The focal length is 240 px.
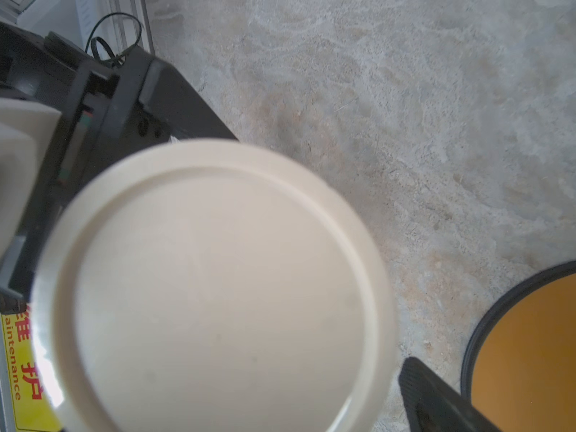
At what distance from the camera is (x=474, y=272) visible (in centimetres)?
23.3

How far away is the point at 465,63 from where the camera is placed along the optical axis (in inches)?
9.59

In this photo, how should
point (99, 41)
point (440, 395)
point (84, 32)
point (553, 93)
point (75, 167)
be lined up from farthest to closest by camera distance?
point (84, 32), point (99, 41), point (553, 93), point (75, 167), point (440, 395)

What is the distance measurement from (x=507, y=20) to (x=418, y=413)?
1.041 ft

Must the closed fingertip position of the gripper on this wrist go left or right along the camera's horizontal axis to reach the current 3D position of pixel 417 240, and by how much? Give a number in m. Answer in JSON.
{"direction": "right", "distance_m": 0.133}

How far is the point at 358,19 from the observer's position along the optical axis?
10.91 inches

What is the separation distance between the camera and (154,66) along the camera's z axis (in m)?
0.11

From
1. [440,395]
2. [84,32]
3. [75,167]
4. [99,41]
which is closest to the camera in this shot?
[440,395]

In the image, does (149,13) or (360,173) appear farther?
(149,13)

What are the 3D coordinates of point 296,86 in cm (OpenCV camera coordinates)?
(1.0, -14.3, 29.6)

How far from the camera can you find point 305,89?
11.53 inches

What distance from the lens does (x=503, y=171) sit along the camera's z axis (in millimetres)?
230

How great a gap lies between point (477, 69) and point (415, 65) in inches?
2.10

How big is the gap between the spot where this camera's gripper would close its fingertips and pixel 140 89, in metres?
0.12

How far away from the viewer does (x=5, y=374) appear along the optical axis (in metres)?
0.47

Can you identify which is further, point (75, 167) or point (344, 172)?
point (344, 172)

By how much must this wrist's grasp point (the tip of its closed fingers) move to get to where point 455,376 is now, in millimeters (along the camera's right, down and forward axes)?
(165, 91, 141)

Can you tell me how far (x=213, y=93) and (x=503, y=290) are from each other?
0.39 metres

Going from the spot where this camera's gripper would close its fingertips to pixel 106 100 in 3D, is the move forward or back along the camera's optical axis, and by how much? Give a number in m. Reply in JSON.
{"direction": "forward", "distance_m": 0.017}

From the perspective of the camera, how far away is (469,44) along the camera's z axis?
243 mm

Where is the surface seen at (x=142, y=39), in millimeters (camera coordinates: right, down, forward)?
(-221, -249, 374)

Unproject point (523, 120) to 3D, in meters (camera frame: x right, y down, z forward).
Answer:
(0.212, -0.080, 0.228)

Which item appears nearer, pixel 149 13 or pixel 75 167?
pixel 75 167

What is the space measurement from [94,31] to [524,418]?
2.345 ft

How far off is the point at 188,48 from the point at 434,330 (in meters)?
0.45

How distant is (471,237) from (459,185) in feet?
0.16

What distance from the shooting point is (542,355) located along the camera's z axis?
206mm
